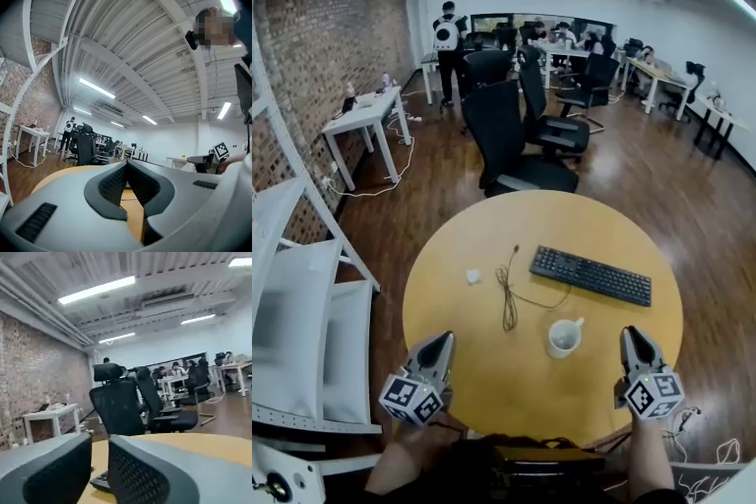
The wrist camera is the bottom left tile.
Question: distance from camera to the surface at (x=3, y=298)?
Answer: Around 173.8 centimetres

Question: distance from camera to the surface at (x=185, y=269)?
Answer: Around 253.5 centimetres

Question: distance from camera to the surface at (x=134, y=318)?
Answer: Around 407.2 centimetres

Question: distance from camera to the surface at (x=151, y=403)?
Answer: Around 183.6 centimetres

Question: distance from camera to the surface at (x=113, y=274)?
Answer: Around 239.9 centimetres

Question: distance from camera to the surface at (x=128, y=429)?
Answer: Around 134.6 centimetres

